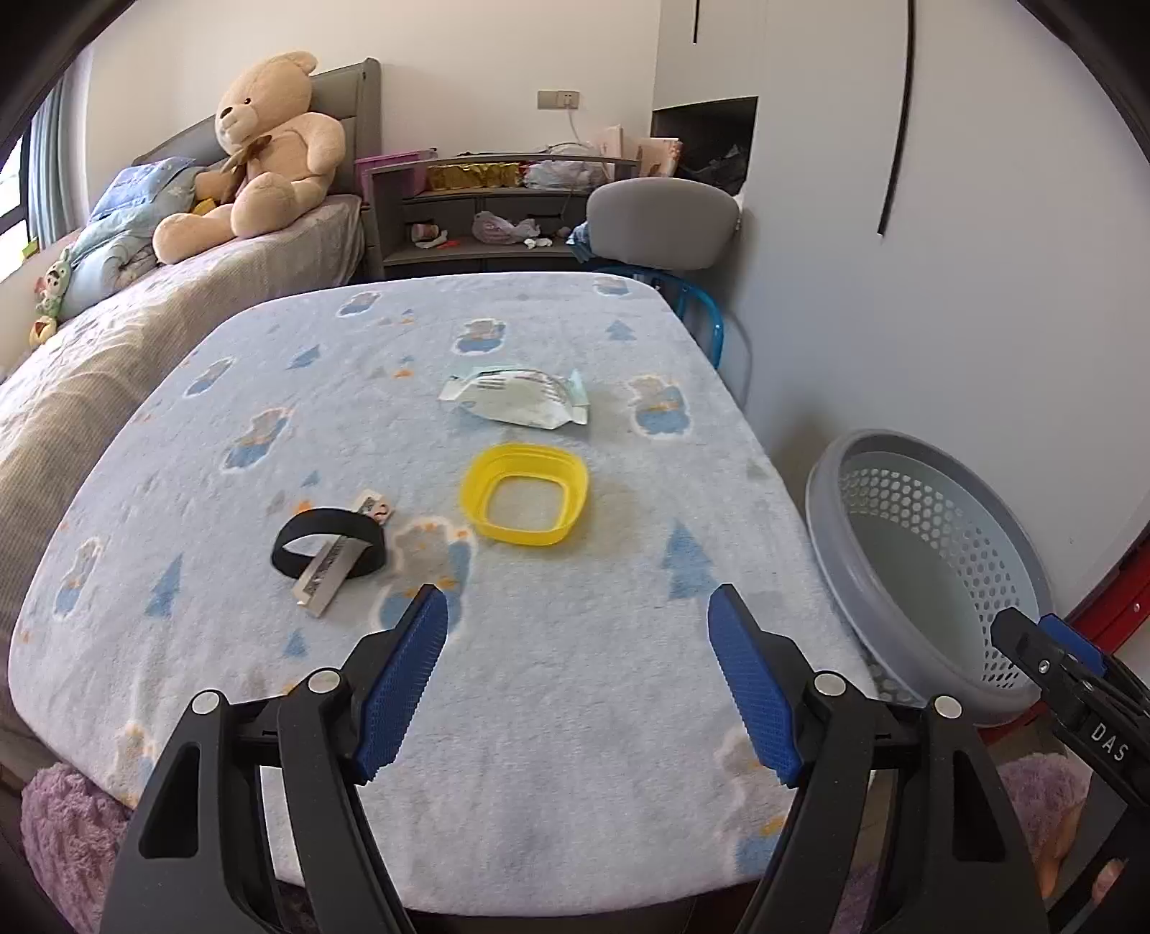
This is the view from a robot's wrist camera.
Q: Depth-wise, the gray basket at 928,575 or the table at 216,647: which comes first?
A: The closer one is the table.
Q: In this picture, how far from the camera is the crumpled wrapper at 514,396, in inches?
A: The depth is 12.4 inches.
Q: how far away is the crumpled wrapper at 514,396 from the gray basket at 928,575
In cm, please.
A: Looks like 44.0 centimeters.
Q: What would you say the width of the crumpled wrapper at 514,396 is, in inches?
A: Probably around 1.7 inches.
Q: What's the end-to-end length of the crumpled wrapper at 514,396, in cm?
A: I make the crumpled wrapper at 514,396 about 11.2 centimeters.
